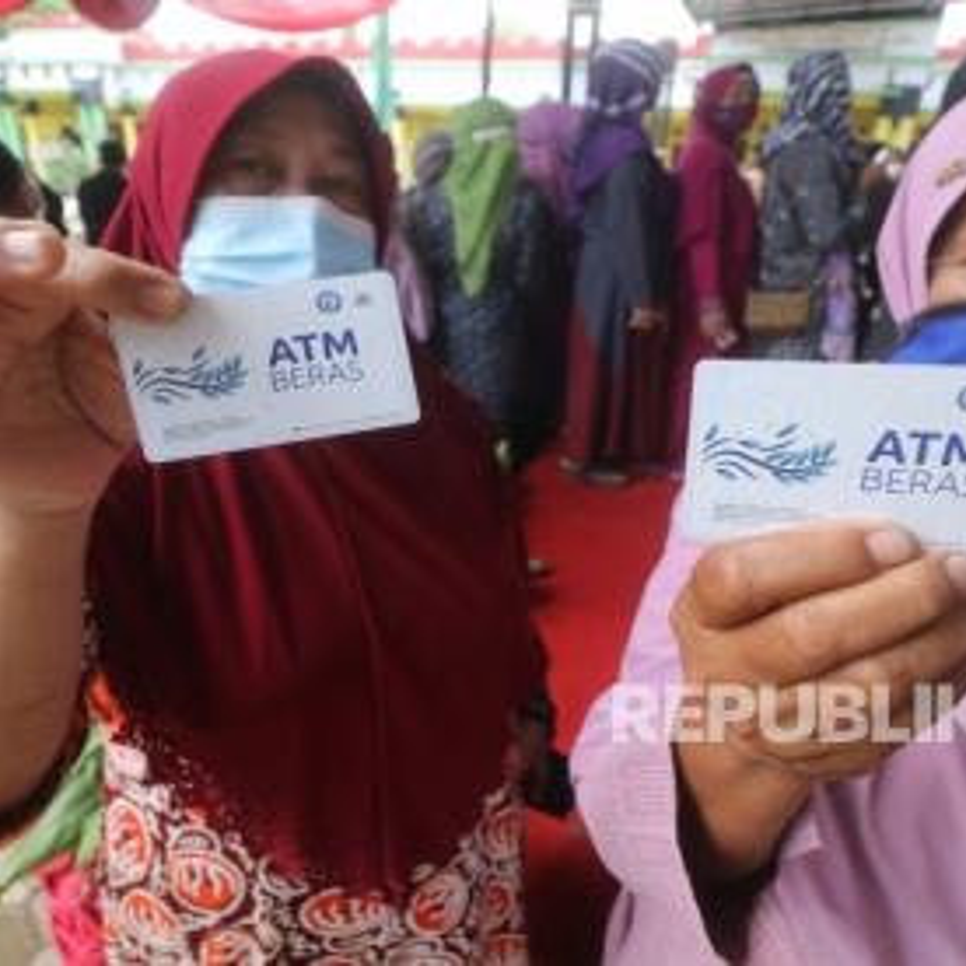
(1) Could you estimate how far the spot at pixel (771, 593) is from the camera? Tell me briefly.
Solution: Looks like 87 cm.
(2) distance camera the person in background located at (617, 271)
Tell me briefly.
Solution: 356 cm from the camera.
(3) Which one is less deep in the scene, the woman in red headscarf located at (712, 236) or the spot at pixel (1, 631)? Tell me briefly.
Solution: Going with the spot at pixel (1, 631).
